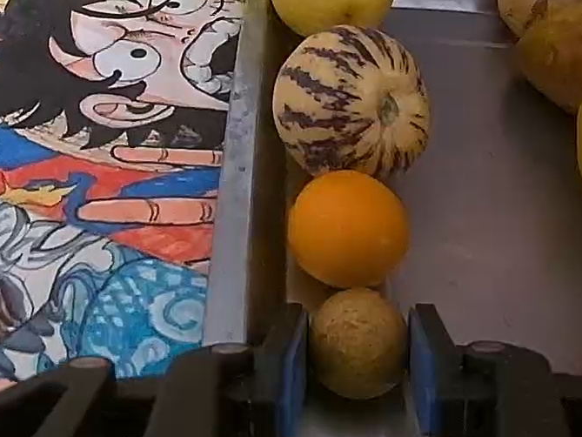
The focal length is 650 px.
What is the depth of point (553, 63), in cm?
25.1
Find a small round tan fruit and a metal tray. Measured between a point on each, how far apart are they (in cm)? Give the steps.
Small round tan fruit: at (357, 342), depth ≈ 13.7 cm
Metal tray: at (491, 222), depth ≈ 21.4 cm
Offset across the image ≈ 5.0 cm
Depth offset = 21.4 - 13.7 = 7.7 cm
Distance = sqrt(offset across the image^2 + depth offset^2) = sqrt(5.0^2 + 7.7^2) = 9.2 cm
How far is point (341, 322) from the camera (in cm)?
14.0
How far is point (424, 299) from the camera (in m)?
0.186
